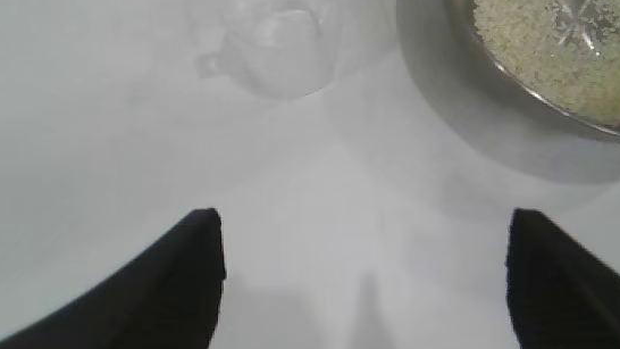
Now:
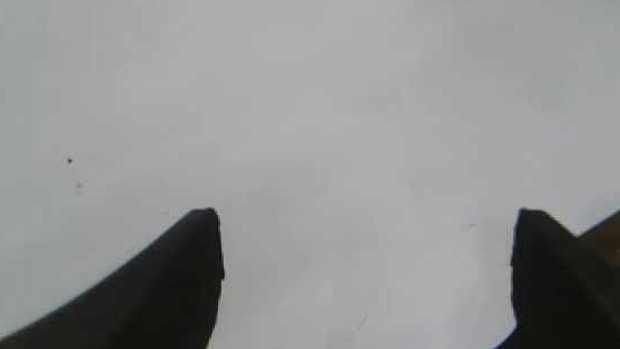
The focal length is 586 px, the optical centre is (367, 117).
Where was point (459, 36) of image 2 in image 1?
[458, 279]
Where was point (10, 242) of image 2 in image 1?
out of view
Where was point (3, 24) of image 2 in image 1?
out of view
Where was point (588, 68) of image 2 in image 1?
out of view
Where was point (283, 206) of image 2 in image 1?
out of view
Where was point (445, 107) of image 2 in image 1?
out of view
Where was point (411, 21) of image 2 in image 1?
[403, 247]
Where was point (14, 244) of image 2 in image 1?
out of view
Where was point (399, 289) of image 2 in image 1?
out of view
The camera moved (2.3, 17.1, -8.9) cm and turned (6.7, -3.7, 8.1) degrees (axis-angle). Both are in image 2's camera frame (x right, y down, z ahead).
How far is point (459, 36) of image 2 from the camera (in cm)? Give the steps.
In image 1: (458, 279)
Lens distortion: small
Without the rotation = (458, 279) rotated by (-6.7, 3.7, -8.1) degrees = (530, 340)
Shift in y = 340 − 36 = 304 px
Pixels from centre = 340 − 117 = 223 px
Depth = (focal length × move down − pixels from centre × move ahead) / shift = (586 × 17.1 − 223 × (-8.9)) / 304 = (10020.6 − (-1984.7)) / 304 = 12005.3 / 304 = 39.5 cm
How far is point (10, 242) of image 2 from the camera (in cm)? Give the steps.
In image 1: out of view, so can't triangulate
Estimated depth ≈ 34.7 cm
